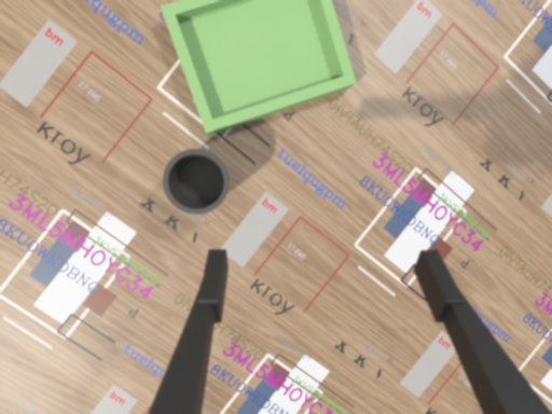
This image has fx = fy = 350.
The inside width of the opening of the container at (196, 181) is 3.0 cm.
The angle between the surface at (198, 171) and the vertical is 90°.
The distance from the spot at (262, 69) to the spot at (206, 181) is 7.8 cm.
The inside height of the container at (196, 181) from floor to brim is 3.1 cm.
